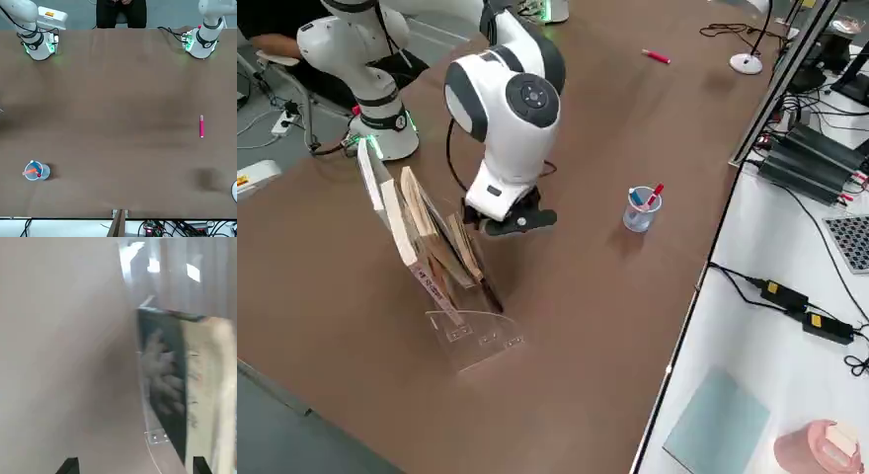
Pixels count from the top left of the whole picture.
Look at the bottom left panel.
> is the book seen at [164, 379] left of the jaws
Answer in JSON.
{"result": false}
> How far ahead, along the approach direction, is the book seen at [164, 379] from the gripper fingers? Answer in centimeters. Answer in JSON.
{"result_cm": 13}
